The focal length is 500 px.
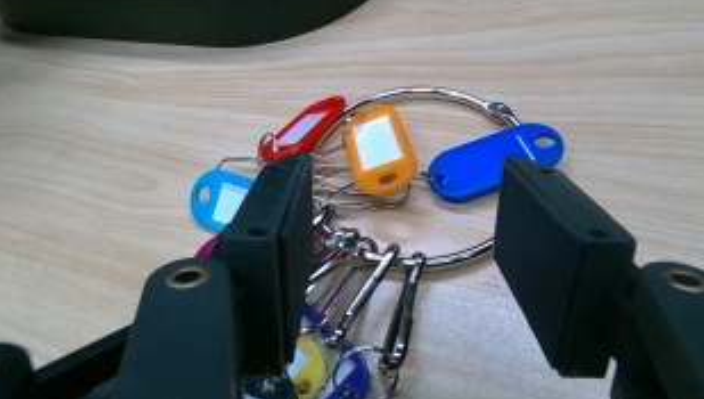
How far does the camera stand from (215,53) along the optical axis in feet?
0.860

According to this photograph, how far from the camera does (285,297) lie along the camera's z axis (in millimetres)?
77

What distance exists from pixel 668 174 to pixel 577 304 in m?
0.116

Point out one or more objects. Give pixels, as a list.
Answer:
- key ring [420,165]

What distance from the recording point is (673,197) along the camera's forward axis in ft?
0.514

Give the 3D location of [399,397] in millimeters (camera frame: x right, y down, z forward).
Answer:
(13, 53, 134)

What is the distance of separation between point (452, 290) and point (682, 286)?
0.285 ft

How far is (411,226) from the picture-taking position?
16.8 centimetres

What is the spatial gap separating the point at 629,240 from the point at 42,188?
0.749ft

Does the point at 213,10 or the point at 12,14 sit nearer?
the point at 213,10

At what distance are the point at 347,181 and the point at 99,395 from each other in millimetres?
125

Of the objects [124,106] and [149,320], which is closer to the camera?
[149,320]

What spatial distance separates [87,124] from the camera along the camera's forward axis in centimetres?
24.2

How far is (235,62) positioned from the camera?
253mm

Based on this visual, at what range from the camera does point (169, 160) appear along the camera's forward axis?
0.214 m

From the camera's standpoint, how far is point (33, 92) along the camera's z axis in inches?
10.66

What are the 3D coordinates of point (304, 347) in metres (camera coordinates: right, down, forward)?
(-0.013, 0.040, 0.138)

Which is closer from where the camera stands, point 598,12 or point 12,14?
point 598,12
